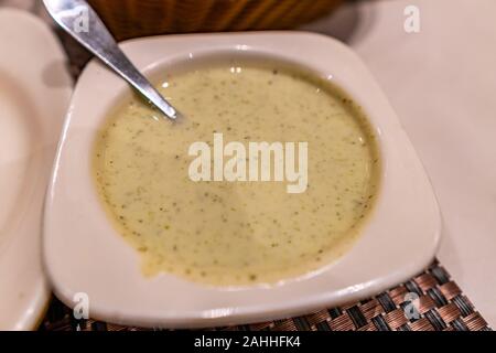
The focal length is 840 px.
> The white plate at [200, 303] vs the spot at pixel [184, 28]: is the first one nearer the camera? True or false?
true
> Length of the straight line joining the creamy soup in bowl at [225, 184] and the white plate at [200, 303]?
It comes to 7.6 cm.
> Judging from the image, how far is the spot at pixel [184, 28] from the spot at pixel [346, 213]?
My estimate is 16.3 cm.
